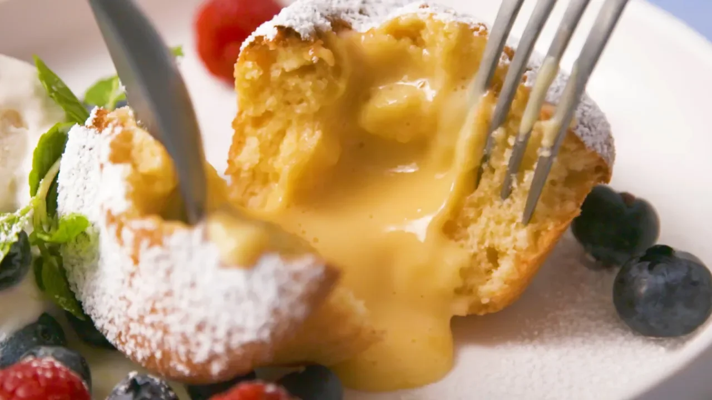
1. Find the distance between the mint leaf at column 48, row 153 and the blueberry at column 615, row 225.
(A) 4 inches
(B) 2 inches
(A)
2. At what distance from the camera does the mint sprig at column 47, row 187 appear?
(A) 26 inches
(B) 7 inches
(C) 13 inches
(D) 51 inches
(B)
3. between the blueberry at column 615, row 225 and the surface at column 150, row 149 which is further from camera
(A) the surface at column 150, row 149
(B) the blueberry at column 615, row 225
(B)
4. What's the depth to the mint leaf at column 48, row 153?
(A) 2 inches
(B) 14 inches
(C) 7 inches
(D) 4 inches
(C)
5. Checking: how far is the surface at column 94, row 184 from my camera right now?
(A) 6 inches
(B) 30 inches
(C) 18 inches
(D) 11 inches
(A)
